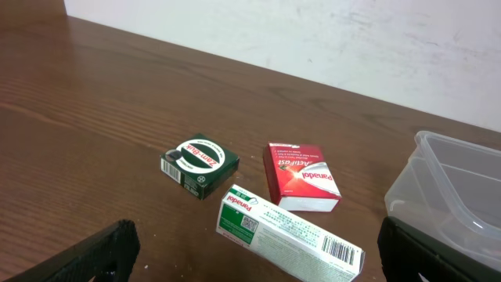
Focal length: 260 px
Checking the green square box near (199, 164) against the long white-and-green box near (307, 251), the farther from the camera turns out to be the green square box.
